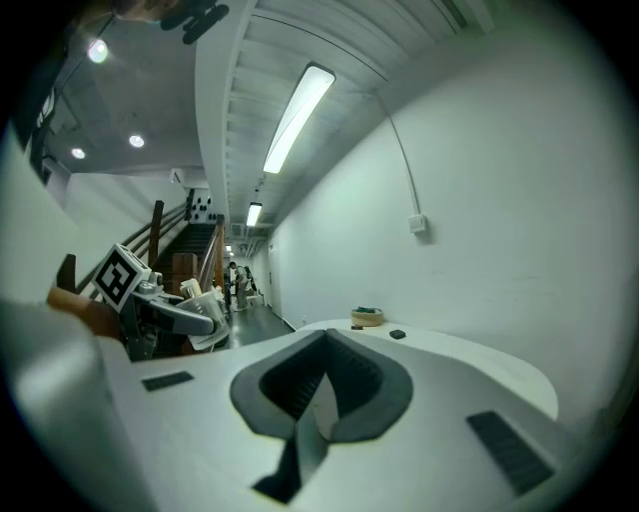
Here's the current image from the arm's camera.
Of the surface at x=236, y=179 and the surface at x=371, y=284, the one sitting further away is the surface at x=236, y=179.
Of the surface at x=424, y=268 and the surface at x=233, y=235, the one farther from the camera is the surface at x=233, y=235.
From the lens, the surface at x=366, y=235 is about 1.116 m away.
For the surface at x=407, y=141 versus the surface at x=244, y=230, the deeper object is the surface at x=244, y=230.
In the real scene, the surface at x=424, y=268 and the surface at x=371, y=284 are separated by 0.413 m, point to point.
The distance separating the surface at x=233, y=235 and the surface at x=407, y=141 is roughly 4.626 m.
